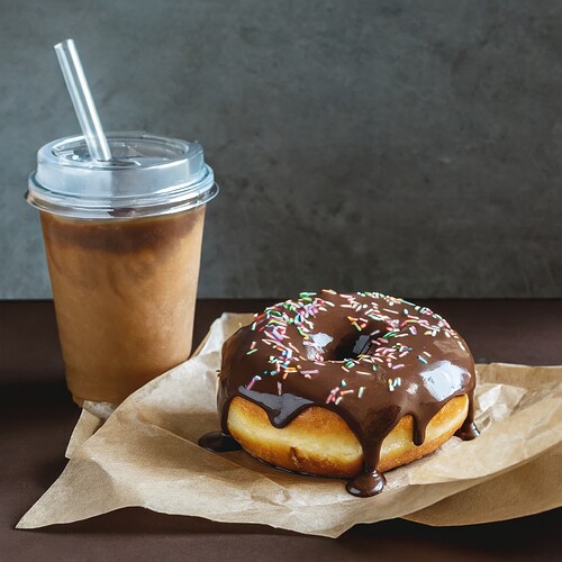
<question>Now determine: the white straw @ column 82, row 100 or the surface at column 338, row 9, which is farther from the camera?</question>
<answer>the surface at column 338, row 9</answer>
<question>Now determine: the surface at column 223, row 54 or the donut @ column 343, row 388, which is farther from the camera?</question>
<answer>the surface at column 223, row 54</answer>
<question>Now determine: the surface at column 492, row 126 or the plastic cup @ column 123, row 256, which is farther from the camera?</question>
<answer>the surface at column 492, row 126</answer>
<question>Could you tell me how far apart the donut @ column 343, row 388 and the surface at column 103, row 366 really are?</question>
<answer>around 5 inches</answer>
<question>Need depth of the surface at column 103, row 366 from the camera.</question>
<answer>around 25 inches</answer>
